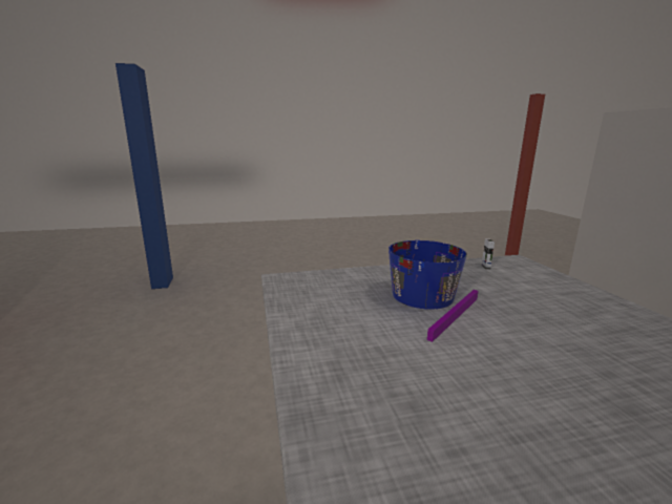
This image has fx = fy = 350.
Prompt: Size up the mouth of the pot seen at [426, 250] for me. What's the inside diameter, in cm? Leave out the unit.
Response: 13

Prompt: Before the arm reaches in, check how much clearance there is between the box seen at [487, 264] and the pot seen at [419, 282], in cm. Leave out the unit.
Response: 15

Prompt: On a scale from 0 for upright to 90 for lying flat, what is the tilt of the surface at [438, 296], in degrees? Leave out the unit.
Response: 8

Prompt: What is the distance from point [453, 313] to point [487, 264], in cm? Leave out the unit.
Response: 28

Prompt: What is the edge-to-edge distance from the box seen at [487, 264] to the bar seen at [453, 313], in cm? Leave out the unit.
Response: 17

